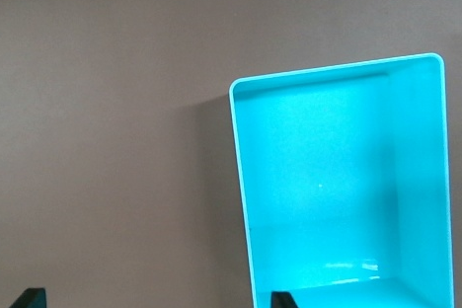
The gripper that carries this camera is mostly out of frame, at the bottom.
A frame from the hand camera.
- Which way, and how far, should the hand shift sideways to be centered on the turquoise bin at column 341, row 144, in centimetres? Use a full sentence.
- The lateral offset of the turquoise bin at column 341, row 144 from the gripper fingertips is 23.3 centimetres to the right.
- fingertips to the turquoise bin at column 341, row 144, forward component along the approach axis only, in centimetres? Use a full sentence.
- The approach depth from the fingertips to the turquoise bin at column 341, row 144 is about 38.2 centimetres.
